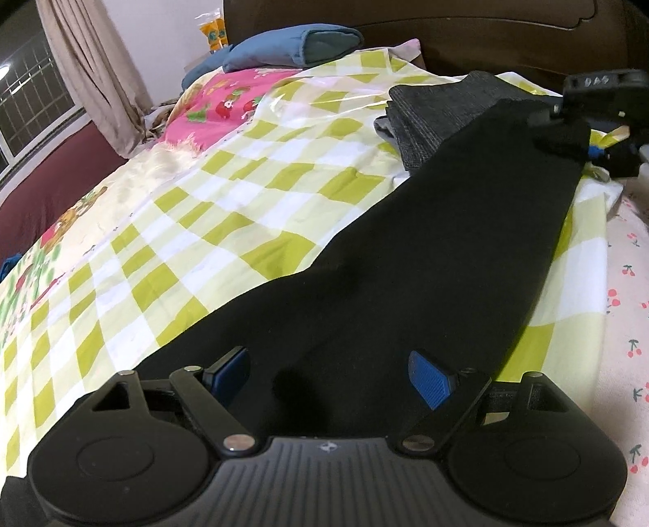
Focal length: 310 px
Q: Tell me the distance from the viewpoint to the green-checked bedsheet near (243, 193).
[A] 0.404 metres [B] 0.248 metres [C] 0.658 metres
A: A
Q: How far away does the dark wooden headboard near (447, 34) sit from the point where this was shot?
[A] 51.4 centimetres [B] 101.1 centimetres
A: A
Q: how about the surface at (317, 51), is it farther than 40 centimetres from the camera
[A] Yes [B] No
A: A
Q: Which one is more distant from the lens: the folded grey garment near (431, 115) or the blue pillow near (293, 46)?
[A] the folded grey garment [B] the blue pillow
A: B
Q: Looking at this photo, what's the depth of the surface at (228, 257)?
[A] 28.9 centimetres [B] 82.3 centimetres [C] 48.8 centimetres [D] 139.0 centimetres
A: A
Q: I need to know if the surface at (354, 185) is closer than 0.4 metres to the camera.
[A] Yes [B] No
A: A
